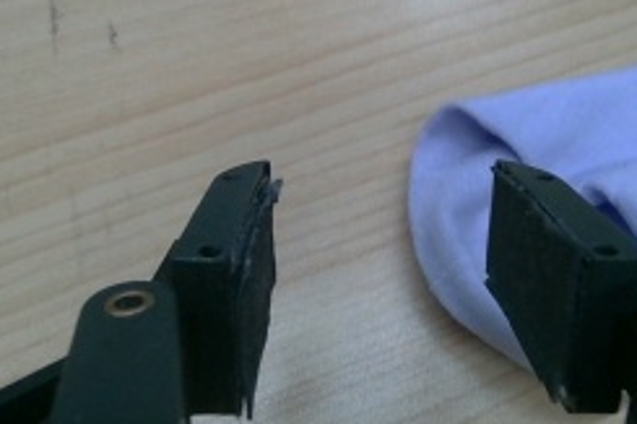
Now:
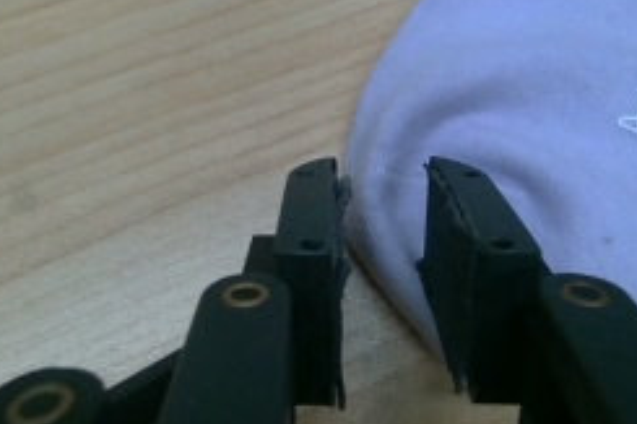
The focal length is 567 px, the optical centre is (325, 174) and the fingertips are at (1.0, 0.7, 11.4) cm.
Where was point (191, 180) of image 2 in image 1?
[290, 267]
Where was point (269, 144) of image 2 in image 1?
[351, 239]
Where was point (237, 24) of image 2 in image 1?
[324, 145]
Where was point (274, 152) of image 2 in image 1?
[355, 245]
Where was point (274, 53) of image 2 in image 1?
[353, 167]
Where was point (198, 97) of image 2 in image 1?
[295, 202]
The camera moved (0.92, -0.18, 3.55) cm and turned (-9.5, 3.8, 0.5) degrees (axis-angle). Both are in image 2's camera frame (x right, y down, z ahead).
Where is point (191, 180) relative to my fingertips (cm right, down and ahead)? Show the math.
Same point in image 1: (290, 267)
Lens distortion: small
Without the rotation = (290, 267) rotated by (9.5, -3.8, -0.5) degrees = (253, 173)
Parallax in x = 253 - 191 = 62 px
Pixels from centre = 253 - 325 = -72 px
Depth = (focal length * move right - pixels from centre * move ahead) / parallax = (567 * 0.92 - (-72) * 3.55) / 62 = (521.64 - (-255.6)) / 62 = 777.24 / 62 = 12.5 cm
Right of the camera = (x - centre x) * depth / focal length = (191 - 325) * 12.5 / 567 = -3.0 cm
Down from the camera = (y - centre y) * depth / focal length = (180 - 174) * 12.5 / 567 = 0.1 cm
From the fingertips = (right, down, depth) - fingertips = (-3.0, 0.1, 12.5) - (1.0, 0.7, 11.4) = (-4.0, -0.6, 1.1) cm
Between the fingers? maybe
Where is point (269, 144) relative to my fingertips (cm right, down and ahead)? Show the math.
Same point in image 1: (351, 239)
Lens distortion: small
Without the rotation = (351, 239) rotated by (9.5, -3.8, -0.5) degrees = (313, 145)
Parallax in x = 313 - 269 = 44 px
Pixels from centre = 313 - 325 = -12 px
Depth = (focal length * move right - pixels from centre * move ahead) / parallax = (567 * 0.92 - (-12) * 3.55) / 44 = (521.64 - (-42.6)) / 44 = 564.24 / 44 = 12.8 cm
Right of the camera = (x - centre x) * depth / focal length = (269 - 325) * 12.8 / 567 = -1.3 cm
Down from the camera = (y - centre y) * depth / focal length = (144 - 174) * 12.8 / 567 = -0.7 cm
From the fingertips = (right, down, depth) - fingertips = (-1.3, -0.7, 12.8) - (1.0, 0.7, 11.4) = (-2.3, -1.4, 1.4) cm
Between the fingers? no
